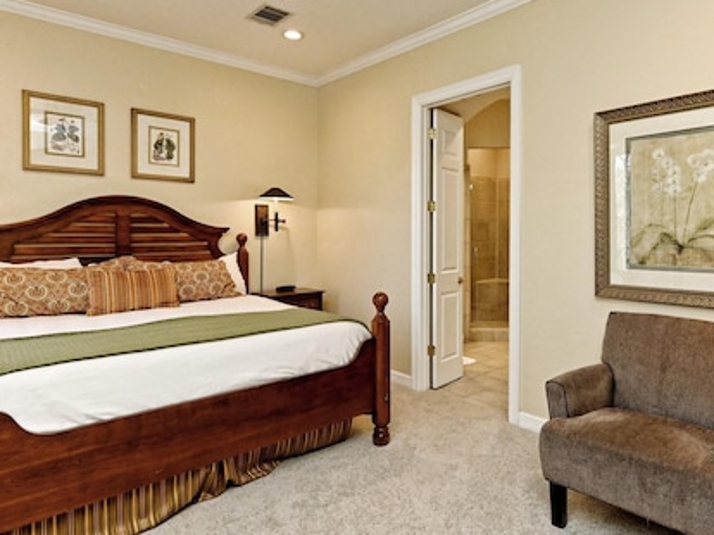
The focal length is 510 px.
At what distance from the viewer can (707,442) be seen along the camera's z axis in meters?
1.97

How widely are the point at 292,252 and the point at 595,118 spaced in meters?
3.22

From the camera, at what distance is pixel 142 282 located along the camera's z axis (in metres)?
3.68

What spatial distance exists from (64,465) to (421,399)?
2.52 metres

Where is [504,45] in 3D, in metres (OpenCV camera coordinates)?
(1.03, -1.54, 3.39)

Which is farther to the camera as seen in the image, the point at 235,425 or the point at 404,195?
the point at 404,195

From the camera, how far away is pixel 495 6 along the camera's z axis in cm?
338

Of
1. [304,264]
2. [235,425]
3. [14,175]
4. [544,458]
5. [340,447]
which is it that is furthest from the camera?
[304,264]

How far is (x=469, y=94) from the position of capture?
12.1 ft

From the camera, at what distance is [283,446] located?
9.88 feet

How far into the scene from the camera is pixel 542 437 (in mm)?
2226

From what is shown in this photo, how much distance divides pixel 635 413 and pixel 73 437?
2450 mm

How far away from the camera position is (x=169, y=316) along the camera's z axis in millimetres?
3367

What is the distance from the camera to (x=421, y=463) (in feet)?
9.69

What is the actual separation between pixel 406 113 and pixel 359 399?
239 cm

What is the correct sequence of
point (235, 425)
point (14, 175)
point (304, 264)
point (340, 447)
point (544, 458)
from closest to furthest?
point (544, 458), point (235, 425), point (340, 447), point (14, 175), point (304, 264)

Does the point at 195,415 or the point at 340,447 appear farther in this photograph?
the point at 340,447

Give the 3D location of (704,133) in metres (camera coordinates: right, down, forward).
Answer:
(1.77, -0.68, 2.39)

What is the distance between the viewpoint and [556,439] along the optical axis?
7.14 ft

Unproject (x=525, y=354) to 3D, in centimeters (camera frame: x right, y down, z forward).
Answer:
(114, 58, 337)

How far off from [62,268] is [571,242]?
11.4 ft

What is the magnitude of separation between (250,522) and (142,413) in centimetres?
69

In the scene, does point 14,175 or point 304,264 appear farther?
point 304,264
